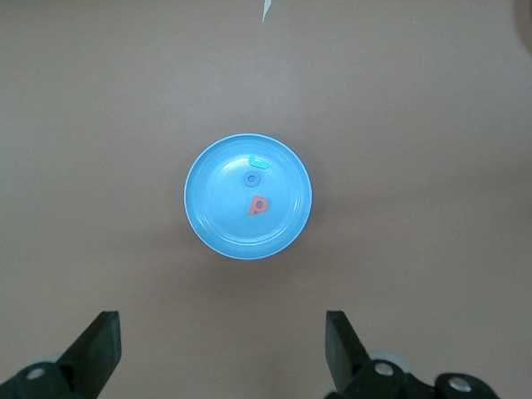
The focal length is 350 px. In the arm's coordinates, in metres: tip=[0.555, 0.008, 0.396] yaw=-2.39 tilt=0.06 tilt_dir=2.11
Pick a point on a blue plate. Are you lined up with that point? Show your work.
Blue plate: at (248, 187)
Where the gripper would land: (243, 188)
Offset right in the picture ≈ 0.008 m
Offset up in the picture ≈ 0.002 m
Picture right, in the arm's axes = (cos(yaw), sin(yaw)) = (cos(-2.39), sin(-2.39)) = (-0.731, -0.683)
Picture up, in the arm's axes = (-sin(yaw), cos(yaw)) = (0.683, -0.731)
Move = offset right × picture right + offset up × picture up = 0.008 × (-0.731, -0.683) + 0.002 × (0.683, -0.731) = (-0.004, -0.007) m
New position = tip + move = (0.555, 0.008) + (-0.004, -0.007) = (0.551, 0.001) m
Length of the move = √((-0.004)² + (-0.007)²) = 0.008 m
Lined up (within 0.02 m)? 0.008 < 0.02, so yes
